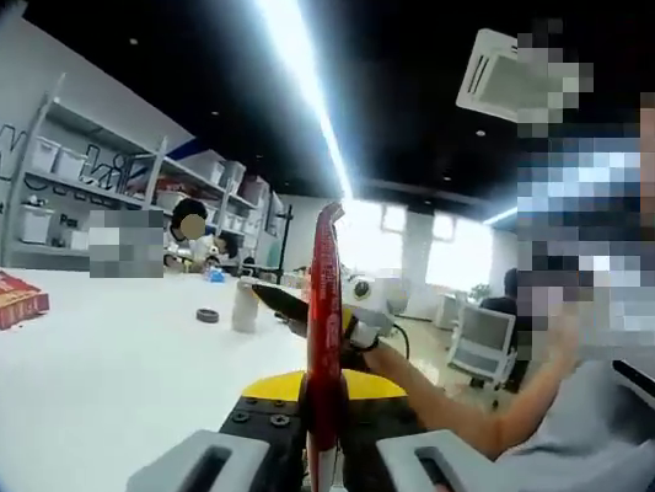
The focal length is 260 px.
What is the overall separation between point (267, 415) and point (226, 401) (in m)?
0.366

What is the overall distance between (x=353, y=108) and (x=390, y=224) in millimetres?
2954

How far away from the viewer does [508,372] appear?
1.684 meters

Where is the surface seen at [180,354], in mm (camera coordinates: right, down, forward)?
(-318, 230, 457)

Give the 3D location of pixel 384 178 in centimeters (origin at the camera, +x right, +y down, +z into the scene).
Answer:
(99.4, -118.8, 442.3)

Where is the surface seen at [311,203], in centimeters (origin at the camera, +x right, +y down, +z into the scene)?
(-33.8, -88.9, 540.2)

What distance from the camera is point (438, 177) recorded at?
12.714 feet

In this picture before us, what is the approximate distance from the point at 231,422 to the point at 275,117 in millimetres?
3372

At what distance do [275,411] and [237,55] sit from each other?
2623 mm

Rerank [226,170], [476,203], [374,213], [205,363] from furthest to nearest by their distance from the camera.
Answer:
[374,213]
[476,203]
[226,170]
[205,363]

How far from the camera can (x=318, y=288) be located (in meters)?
0.105

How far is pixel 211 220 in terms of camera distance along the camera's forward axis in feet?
11.618

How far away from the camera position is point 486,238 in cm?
467.9

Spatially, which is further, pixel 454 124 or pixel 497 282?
pixel 497 282

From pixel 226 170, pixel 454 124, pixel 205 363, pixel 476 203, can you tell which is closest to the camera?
pixel 205 363

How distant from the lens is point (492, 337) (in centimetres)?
166.4

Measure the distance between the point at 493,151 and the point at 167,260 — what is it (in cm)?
357.1

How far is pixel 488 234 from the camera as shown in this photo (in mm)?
4688

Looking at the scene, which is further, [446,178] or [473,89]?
[446,178]

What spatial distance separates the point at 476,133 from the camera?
7.910 feet

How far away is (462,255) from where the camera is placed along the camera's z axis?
15.556 feet

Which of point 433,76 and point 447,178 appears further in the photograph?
point 447,178

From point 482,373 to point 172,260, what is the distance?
8.298 ft
